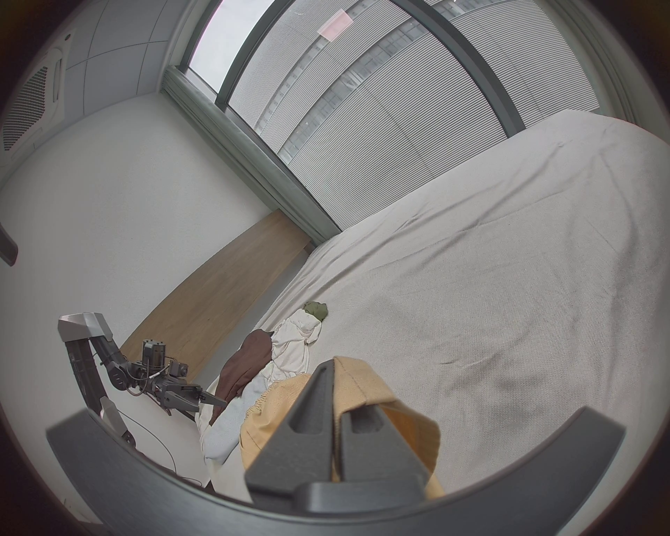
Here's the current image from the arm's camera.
**Question:** Looking at this photo, would you say point (292,272) is nearer to the camera than point (413,218)?
**Answer:** No

**Question:** Looking at this photo, would you say point (258,211) is nearer to the camera than point (362,264)?
**Answer:** No

**Question:** Looking at this photo, would you say point (255,318) is nearer to the camera than point (298,267)?
**Answer:** Yes

**Question:** Depth reading at point (443,132) (centimetres)?
**Answer:** Approximately 78.2 centimeters.

